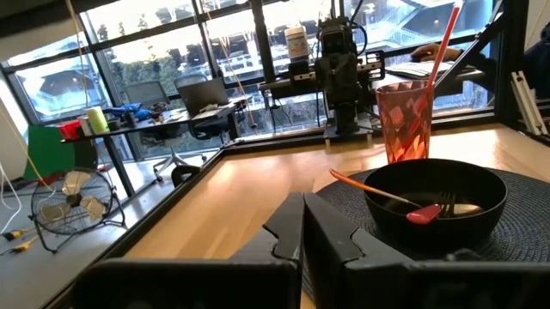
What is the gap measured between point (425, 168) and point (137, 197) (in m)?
3.00

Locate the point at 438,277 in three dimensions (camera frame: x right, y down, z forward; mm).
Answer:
(20, 15, 34)

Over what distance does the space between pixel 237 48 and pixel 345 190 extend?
3.21 meters

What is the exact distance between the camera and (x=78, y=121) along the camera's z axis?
2.27m

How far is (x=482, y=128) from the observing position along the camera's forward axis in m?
0.65

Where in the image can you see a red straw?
(444, 39)

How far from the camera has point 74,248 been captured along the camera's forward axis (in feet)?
7.07

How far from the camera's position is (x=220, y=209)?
0.54m

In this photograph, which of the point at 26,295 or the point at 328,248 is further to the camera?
the point at 26,295

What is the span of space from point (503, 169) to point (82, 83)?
181.79 inches

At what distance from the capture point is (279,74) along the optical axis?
3.896ft

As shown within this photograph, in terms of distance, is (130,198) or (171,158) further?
(171,158)

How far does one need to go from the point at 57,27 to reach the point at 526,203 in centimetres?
480.6

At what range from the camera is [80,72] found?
12.205ft

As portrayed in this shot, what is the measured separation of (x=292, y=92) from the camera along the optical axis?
110.7cm

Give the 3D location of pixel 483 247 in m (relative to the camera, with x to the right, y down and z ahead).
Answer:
(0.233, 0.103, 0.312)

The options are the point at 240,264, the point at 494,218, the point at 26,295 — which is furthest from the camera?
the point at 26,295

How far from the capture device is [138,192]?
9.735 ft
